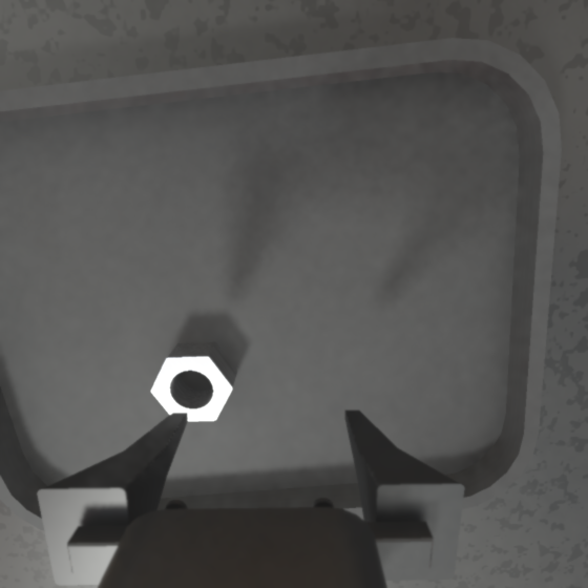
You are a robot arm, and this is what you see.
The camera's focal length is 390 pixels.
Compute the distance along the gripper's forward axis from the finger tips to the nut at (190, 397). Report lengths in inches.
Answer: The nut at (190, 397) is 1.3in ahead.
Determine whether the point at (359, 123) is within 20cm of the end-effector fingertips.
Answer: yes
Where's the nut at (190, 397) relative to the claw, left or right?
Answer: It's left for the nut at (190, 397).
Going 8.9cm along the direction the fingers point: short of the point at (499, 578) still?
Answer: no
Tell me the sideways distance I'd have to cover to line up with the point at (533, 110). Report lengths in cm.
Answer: 10.0cm right, more or less.
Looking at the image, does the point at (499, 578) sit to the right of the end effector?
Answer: yes
